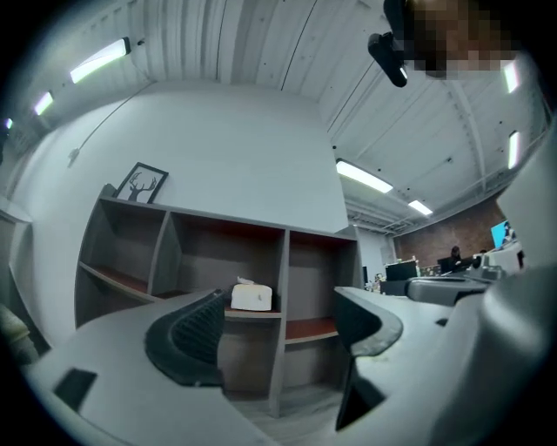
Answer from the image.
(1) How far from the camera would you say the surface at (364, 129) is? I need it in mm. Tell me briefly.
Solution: The estimated depth of the surface at (364, 129) from the camera is 1358 millimeters.
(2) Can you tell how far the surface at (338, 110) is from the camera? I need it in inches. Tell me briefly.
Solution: In this image, the depth of the surface at (338, 110) is roughly 47.4 inches.
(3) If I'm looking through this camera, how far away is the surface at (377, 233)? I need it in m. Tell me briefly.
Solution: Looking through the camera, the surface at (377, 233) is about 4.108 meters away.
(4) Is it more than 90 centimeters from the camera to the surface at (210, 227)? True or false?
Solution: False
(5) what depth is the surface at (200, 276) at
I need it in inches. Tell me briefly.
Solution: The distance from the camera to the surface at (200, 276) is 13.7 inches.
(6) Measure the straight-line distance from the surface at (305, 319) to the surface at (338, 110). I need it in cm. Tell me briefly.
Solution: Going straight from the surface at (305, 319) to the surface at (338, 110) covers 195.6 centimeters.
